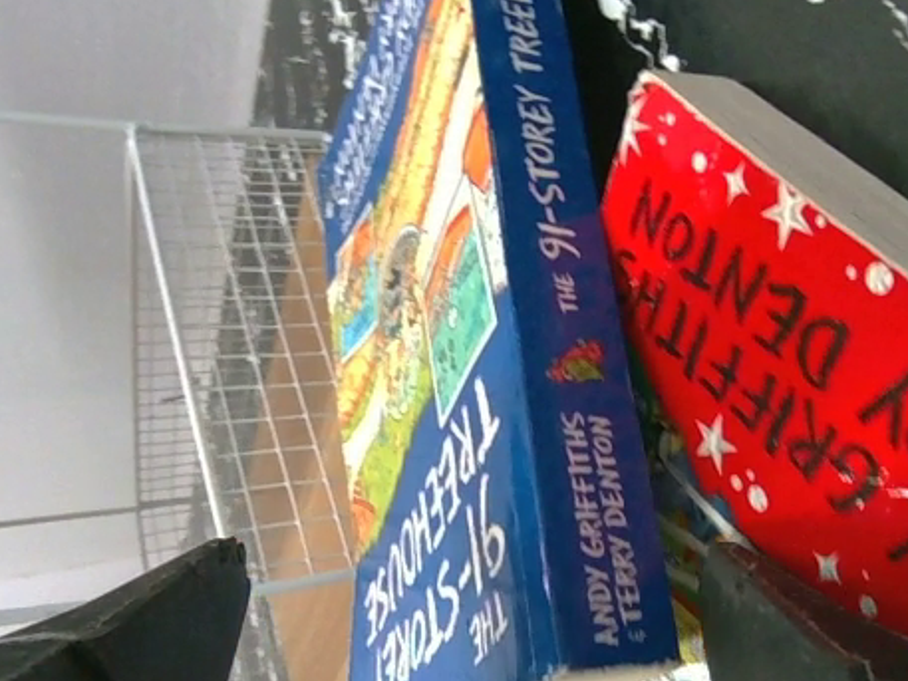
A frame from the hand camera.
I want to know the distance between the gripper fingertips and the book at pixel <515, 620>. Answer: 1.4cm.
